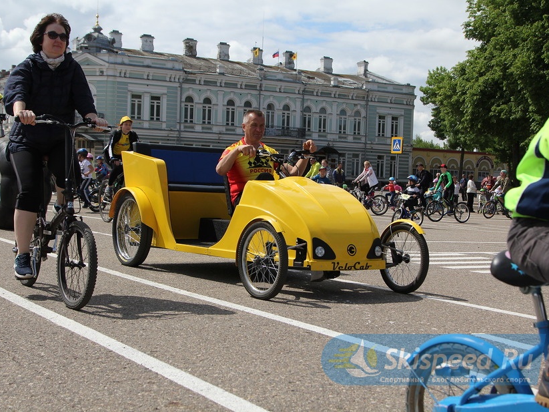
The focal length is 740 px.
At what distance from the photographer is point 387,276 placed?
22.7ft

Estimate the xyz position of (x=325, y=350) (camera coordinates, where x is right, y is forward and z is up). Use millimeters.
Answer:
(306, 4421, -858)

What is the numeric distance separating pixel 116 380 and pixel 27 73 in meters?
3.22

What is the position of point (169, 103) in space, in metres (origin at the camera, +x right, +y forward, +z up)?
(-9.17, 65.04, 8.94)

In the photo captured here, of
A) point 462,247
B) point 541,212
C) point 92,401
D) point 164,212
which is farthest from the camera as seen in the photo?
point 462,247

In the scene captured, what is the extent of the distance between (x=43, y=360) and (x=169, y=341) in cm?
80

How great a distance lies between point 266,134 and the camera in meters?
69.5

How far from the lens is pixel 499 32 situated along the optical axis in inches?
1373

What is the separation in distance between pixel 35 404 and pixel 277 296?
10.7 feet

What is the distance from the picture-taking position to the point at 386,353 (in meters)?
4.31

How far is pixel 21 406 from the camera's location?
3.34 m

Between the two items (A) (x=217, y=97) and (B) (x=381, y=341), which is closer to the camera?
(B) (x=381, y=341)

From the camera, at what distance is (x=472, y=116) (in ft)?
117

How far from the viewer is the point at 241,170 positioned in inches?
297

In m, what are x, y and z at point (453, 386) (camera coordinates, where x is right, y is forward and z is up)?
(0.63, 2.60, -0.63)

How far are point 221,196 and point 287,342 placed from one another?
412 centimetres

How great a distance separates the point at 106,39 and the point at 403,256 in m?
63.1

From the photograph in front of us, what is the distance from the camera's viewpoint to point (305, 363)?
4.11m

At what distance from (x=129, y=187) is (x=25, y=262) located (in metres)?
2.35

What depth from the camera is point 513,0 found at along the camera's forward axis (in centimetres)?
3343

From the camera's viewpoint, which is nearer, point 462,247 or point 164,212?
point 164,212

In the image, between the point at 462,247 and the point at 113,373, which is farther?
the point at 462,247

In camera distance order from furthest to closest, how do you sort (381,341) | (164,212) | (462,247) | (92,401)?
1. (462,247)
2. (164,212)
3. (381,341)
4. (92,401)
